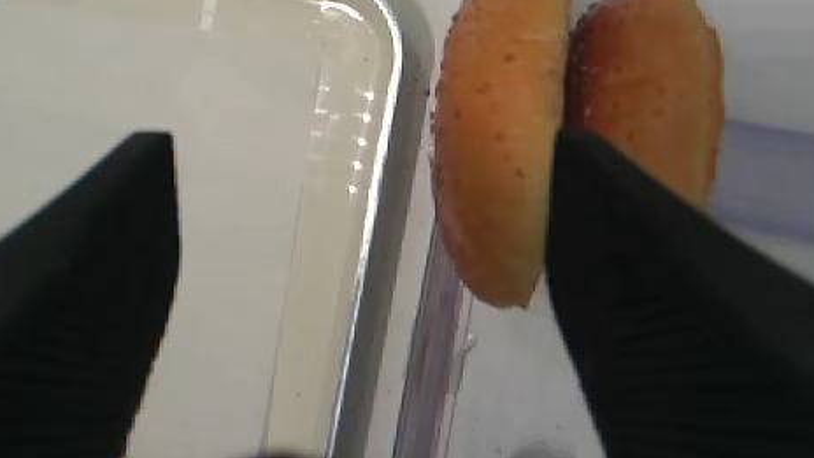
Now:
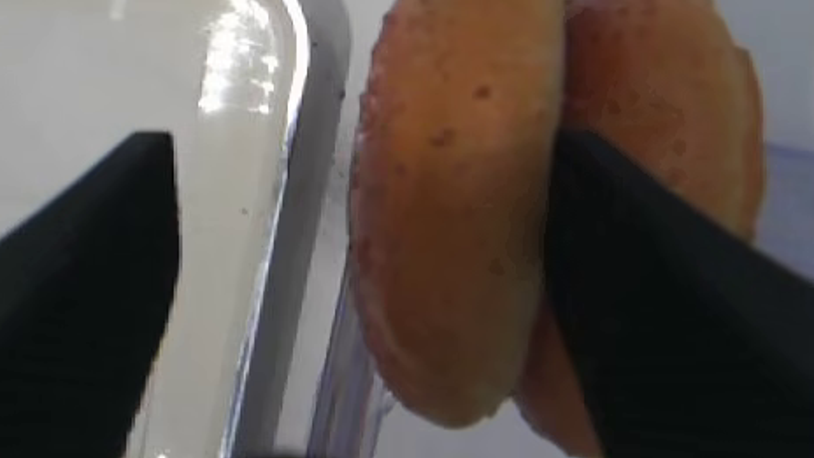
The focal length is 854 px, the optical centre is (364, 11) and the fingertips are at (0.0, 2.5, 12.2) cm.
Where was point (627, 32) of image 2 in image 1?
[628, 20]
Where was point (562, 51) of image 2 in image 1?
[566, 29]
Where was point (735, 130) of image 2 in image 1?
[702, 78]
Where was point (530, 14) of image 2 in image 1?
[544, 5]
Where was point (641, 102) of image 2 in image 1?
[636, 66]
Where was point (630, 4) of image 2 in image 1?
[631, 1]
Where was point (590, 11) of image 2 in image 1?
[605, 8]
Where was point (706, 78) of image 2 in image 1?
[682, 45]
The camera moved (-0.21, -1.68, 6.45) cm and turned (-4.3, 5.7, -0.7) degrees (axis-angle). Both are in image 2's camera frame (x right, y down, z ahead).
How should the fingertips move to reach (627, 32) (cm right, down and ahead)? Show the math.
Match in image 1: (628, 20)
Lens distortion: small
Without the rotation = (628, 20) rotated by (4.3, -5.7, 0.7) degrees = (538, -41)
Disparity in x = 538 - 627 = -89 px
Pixels from centre = 538 - 364 = 174 px
Depth = (focal length * move right - pixels from centre * move ahead) / disparity = (854 * (-0.21) - 174 * 6.45) / (-89) = (-179.34 - 1122.3) / (-89) = -1301.64 / (-89) = 14.6 cm
Right of the camera = (x - centre x) * depth / focal length = (627 - 364) * 14.6 / 854 = 4.5 cm
Down from the camera = (y - centre y) * depth / focal length = (32 - 11) * 14.6 / 854 = 0.4 cm
Offset = (right, down, depth) - fingertips = (4.5, 0.4, 14.6) - (0.0, 2.5, 12.2) = (4.5, -2.1, 2.4) cm
Between the fingers? no
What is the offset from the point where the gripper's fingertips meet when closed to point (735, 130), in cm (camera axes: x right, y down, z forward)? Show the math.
Match in image 1: (702, 78)
Lens distortion: small
Without the rotation = (702, 78) rotated by (4.3, -5.7, 0.7) degrees = (606, 16)
Disparity in x = 606 - 735 = -129 px
Pixels from centre = 606 - 364 = 242 px
Depth = (focal length * move right - pixels from centre * move ahead) / disparity = (854 * (-0.21) - 242 * 6.45) / (-129) = (-179.34 - 1560.9) / (-129) = -1740.24 / (-129) = 13.5 cm
Right of the camera = (x - centre x) * depth / focal length = (735 - 364) * 13.5 / 854 = 5.9 cm
Down from the camera = (y - centre y) * depth / focal length = (130 - 11) * 13.5 / 854 = 1.9 cm
Offset = (right, down, depth) - fingertips = (5.9, 1.9, 13.5) - (0.0, 2.5, 12.2) = (5.9, -0.6, 1.3) cm
Between the fingers? no
